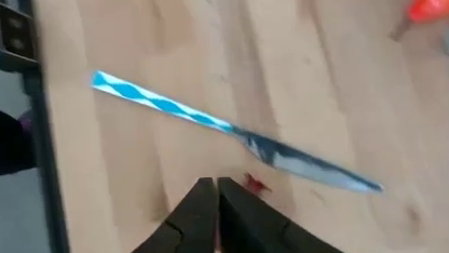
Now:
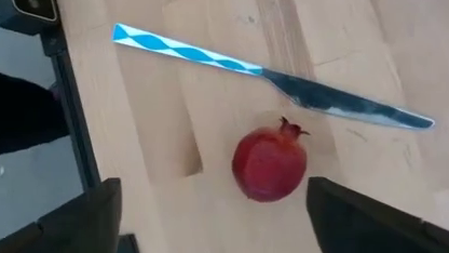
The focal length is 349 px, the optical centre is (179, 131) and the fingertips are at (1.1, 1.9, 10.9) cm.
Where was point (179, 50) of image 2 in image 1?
[155, 101]
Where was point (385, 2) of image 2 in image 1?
[342, 77]
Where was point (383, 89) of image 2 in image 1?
[340, 155]
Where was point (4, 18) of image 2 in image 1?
out of view
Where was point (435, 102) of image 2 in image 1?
[385, 170]
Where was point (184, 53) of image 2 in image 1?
[159, 104]
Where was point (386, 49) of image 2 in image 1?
[343, 119]
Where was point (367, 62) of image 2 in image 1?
[326, 129]
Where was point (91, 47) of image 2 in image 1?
[69, 89]
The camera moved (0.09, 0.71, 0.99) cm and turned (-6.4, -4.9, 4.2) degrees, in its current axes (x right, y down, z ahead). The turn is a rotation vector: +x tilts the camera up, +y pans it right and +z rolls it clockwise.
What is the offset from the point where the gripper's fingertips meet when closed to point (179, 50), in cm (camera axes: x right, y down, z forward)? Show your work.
Same point in image 1: (155, 101)
Lens distortion: small
With the camera's turn undone = (155, 101) rotated by (6.4, 4.9, -4.2) degrees = (181, 62)
Parallax in y = 62 - 50 = 12 px
Pixels from centre = 62 - 131 = -69 px
Depth = (focal length * move down - pixels from centre * move ahead) / parallax = (349 * 0.71 - (-69) * 0.99) / 12 = (247.79 - (-68.31)) / 12 = 316.1 / 12 = 26.3 cm
Right of the camera = (x - centre x) * depth / focal length = (179 - 179) * 26.3 / 349 = 0.0 cm
Down from the camera = (y - centre y) * depth / focal length = (50 - 131) * 26.3 / 349 = -6.1 cm
From the fingertips = (right, down, depth) - fingertips = (0.0, -6.1, 26.3) - (1.1, 1.9, 10.9) = (-1.1, -8.0, 15.4) cm
Between the fingers? no
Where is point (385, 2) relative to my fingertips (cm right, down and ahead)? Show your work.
Same point in image 1: (342, 77)
Lens distortion: small
With the camera's turn undone = (342, 77) rotated by (6.4, 4.9, -4.2) degrees = (379, 19)
Parallax in y = 19 - 2 = 17 px
Pixels from centre = 19 - 131 = -112 px
Depth = (focal length * move down - pixels from centre * move ahead) / parallax = (349 * 0.71 - (-112) * 0.99) / 17 = (247.79 - (-110.88)) / 17 = 358.67 / 17 = 21.1 cm
Right of the camera ~ 12.6 cm
Down from the camera ~ -7.9 cm
From the fingertips = (right, down, depth) - fingertips = (12.6, -7.9, 21.1) - (1.1, 1.9, 10.9) = (11.5, -9.8, 10.2) cm
Between the fingers? no
